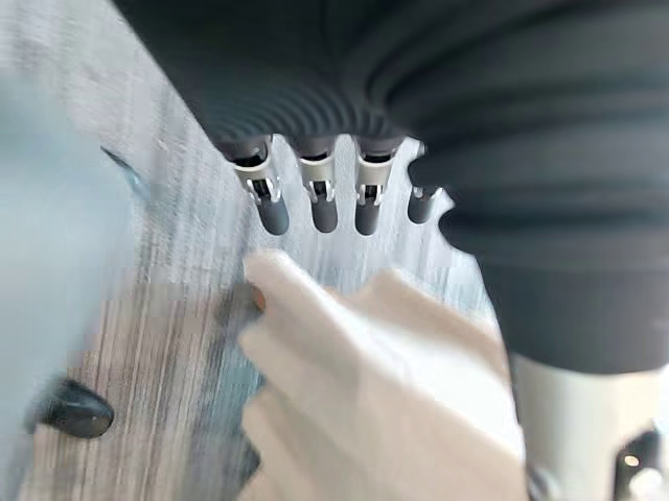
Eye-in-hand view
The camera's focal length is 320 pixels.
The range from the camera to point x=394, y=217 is 74 centimetres.
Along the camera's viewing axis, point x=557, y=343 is 6 centimetres out.
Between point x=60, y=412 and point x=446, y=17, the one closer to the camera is point x=446, y=17.
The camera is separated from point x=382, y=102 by 7 centimetres.
